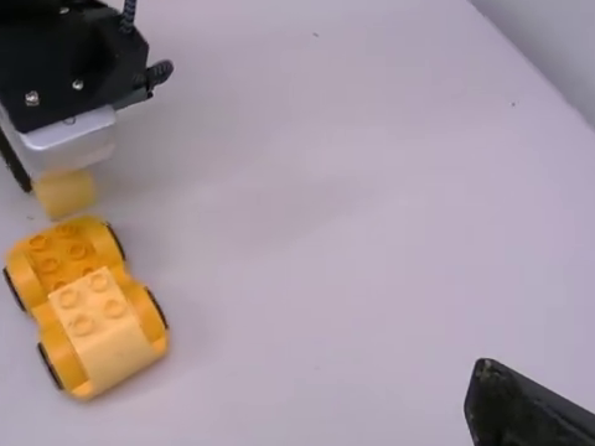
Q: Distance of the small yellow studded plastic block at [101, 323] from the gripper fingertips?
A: 14.7 centimetres
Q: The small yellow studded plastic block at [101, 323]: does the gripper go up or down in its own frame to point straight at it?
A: down
